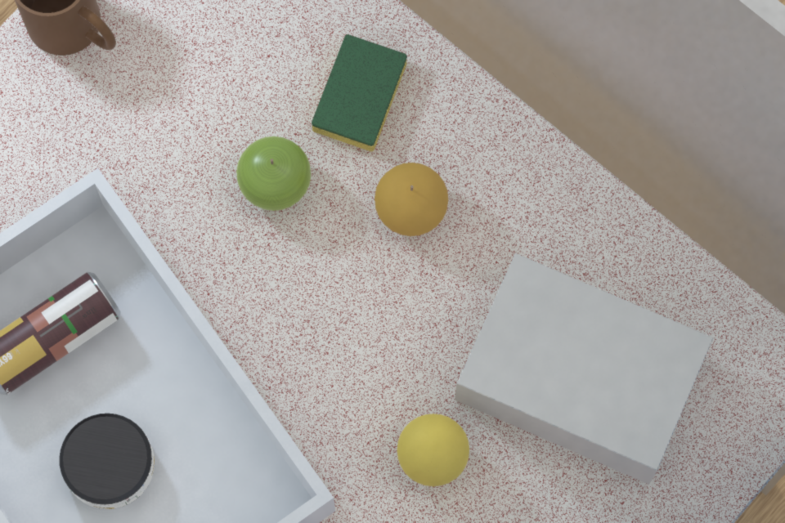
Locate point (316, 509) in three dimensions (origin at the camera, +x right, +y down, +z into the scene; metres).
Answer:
(-0.068, 0.222, 2.214)

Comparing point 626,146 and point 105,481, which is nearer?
point 105,481

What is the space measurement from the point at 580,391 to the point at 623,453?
0.069 meters

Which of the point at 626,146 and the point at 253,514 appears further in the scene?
the point at 626,146

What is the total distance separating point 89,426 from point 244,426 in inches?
5.71

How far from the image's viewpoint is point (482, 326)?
2259 millimetres

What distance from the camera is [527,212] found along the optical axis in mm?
2364

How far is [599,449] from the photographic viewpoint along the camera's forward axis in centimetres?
224.7

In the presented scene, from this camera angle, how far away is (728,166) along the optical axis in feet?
7.447

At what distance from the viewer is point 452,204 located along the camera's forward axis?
2366 millimetres

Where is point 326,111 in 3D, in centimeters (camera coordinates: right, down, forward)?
(-6.3, -14.3, 236.5)

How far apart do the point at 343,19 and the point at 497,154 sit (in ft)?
0.667

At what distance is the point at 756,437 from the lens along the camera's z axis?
230.8 centimetres

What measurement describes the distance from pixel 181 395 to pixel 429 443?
24.6 cm

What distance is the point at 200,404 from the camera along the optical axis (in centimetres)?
231.2

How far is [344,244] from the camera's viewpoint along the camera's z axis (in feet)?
7.728
